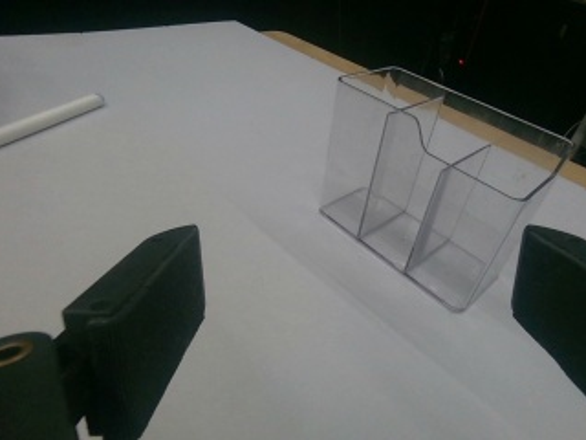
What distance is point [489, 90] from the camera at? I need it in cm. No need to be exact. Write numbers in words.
one hundred ninety centimetres
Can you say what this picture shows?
It shows a clear plastic organizer with dividers on a white surface, with a white stick-like object off to the left and your dark gripper fingers in the foreground.
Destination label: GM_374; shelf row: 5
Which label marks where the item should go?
GM_374
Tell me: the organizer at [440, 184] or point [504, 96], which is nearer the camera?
the organizer at [440, 184]
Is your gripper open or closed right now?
It's open.
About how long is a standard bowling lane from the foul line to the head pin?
It's 60 feet, or about 18.3 metres.
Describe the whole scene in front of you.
A transparent, divided plastic holder stands on a white tabletop covering, and a white rod-shaped object lies at the left edge. My two dark gripper fingers are at the lower left and right. Beyond the table the background is very dark, with a tiny red light visible.
